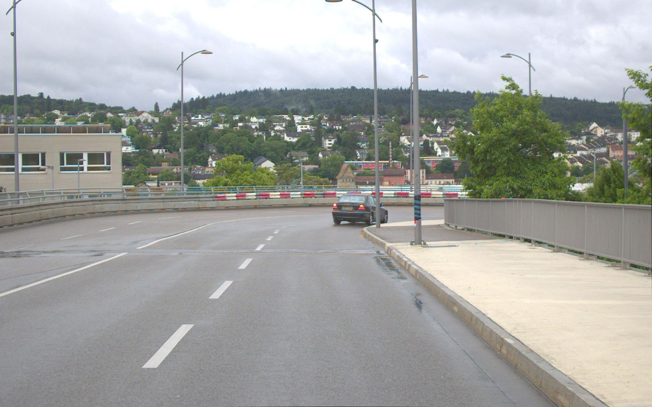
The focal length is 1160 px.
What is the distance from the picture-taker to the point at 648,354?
30.2 ft

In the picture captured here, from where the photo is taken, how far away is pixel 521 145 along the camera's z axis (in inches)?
1458

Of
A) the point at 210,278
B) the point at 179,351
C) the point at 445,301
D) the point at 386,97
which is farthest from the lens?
the point at 386,97

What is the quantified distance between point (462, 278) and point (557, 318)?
5.28 metres

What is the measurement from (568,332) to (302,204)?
5949cm

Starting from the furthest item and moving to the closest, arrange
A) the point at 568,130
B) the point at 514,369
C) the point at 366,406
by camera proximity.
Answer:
the point at 568,130 > the point at 514,369 > the point at 366,406

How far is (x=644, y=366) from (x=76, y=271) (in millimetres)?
13513

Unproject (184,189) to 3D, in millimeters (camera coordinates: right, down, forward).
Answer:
(-7357, -532, 61475)

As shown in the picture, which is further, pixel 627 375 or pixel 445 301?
pixel 445 301

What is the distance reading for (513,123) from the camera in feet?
130

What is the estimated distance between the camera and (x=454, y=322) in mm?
13009

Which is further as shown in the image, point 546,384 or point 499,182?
point 499,182

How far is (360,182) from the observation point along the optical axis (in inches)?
2928

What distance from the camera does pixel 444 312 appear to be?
1387 cm

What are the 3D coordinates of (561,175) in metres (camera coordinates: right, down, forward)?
(7.50, -0.75, 36.67)

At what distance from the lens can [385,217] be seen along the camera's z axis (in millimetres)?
43277

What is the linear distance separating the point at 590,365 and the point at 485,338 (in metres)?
2.96

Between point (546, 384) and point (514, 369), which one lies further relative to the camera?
point (514, 369)

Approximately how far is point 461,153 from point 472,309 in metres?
26.5

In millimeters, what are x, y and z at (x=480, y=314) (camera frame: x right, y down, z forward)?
(1704, 1244, 12681)

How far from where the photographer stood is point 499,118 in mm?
37393

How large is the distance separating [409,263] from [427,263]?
2.22 meters

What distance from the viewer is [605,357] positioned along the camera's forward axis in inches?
359
